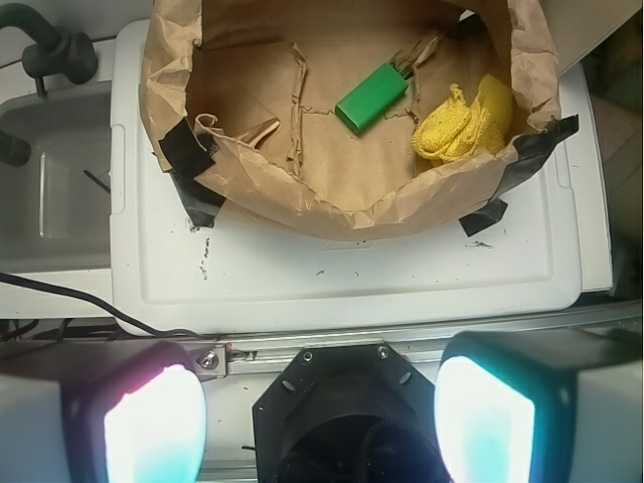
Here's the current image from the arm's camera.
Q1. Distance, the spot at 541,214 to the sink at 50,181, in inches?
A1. 20.7 in

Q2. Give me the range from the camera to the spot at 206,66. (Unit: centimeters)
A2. 29.5 cm

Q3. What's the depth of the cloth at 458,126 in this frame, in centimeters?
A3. 24.6 cm

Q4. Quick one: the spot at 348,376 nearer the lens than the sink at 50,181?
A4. Yes

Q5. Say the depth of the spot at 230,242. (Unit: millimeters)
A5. 287 mm

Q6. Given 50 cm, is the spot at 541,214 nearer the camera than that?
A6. Yes

